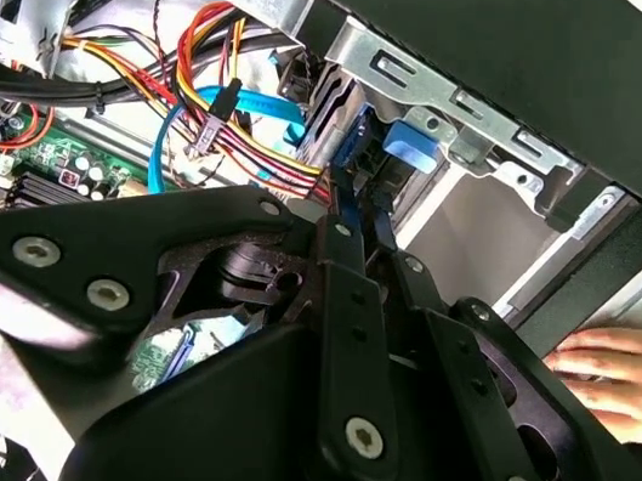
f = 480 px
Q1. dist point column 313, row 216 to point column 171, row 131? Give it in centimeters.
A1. 19.9 centimeters

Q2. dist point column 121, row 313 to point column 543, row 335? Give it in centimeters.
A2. 14.8 centimeters

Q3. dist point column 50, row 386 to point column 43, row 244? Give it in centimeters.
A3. 2.1 centimeters

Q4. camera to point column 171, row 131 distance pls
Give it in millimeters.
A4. 295 millimeters

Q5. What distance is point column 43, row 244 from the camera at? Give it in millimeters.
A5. 70 millimeters

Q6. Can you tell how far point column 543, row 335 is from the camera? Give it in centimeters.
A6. 16.8 centimeters

